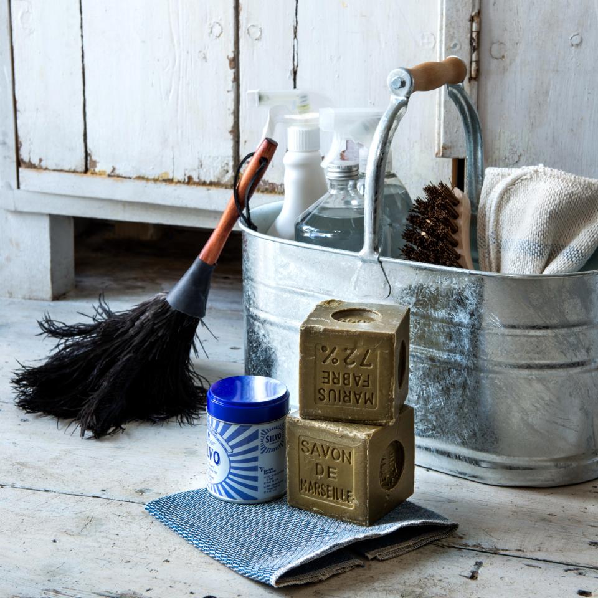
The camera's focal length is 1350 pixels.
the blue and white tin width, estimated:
0.07 metres.
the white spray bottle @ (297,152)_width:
0.06 metres.
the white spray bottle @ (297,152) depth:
1.40 metres.
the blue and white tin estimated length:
0.11 metres.
